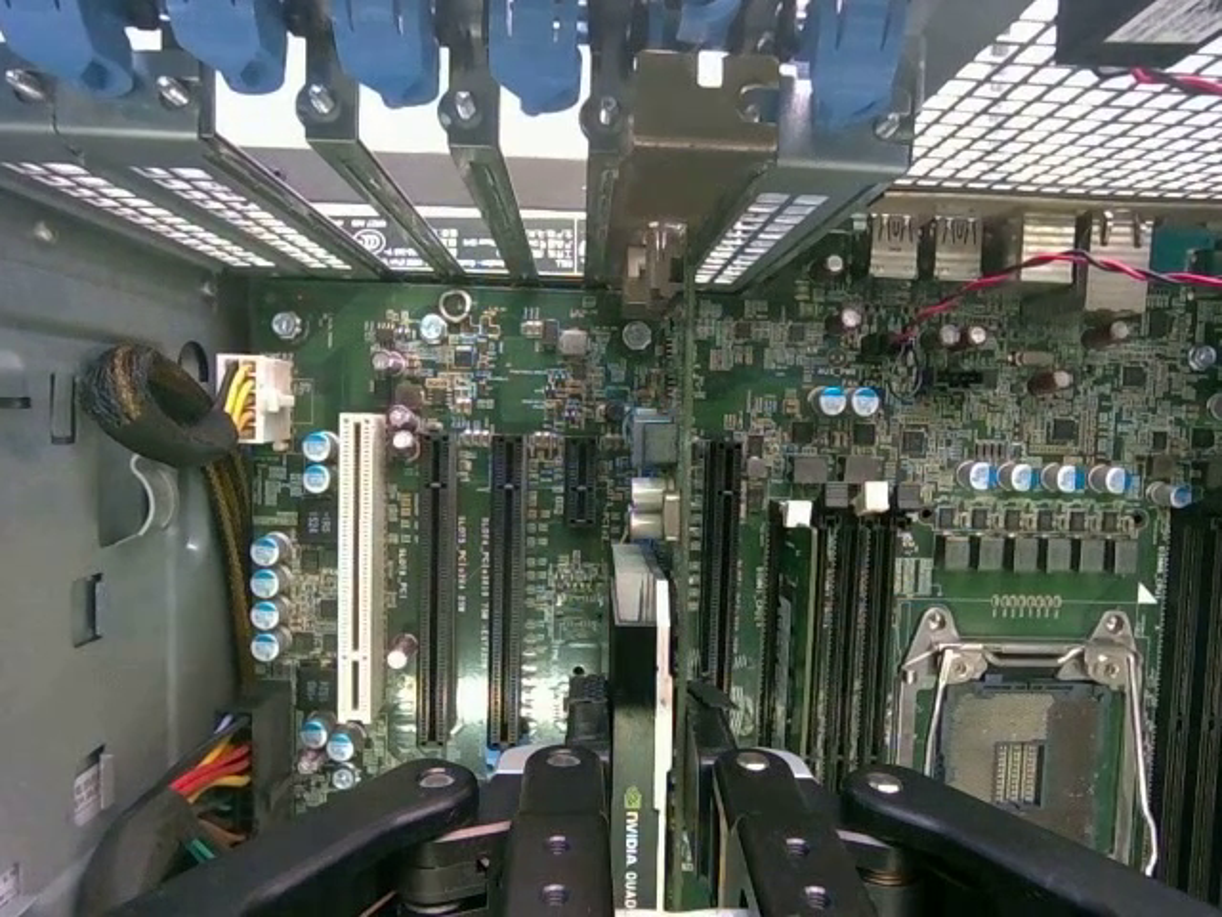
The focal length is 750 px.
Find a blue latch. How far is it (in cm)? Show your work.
Location: (535, 48)
Opposite edges: (487, 59), (579, 55)
Apparent size = √((579 - 487)² + (59 - 55)²) = 92 px
True size ≈ 1.2 cm
Depth = focal length · true size / apparent size = 750 · 1.2 / 92 = 9.8 cm
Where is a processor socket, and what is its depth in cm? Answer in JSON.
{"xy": [1022, 726], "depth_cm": 22.7}
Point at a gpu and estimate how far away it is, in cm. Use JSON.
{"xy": [642, 631], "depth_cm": 12.4}
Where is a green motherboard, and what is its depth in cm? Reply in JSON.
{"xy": [497, 363], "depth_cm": 21.7}
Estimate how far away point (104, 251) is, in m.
0.158
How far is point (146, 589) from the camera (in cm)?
17.9
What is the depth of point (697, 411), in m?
0.220
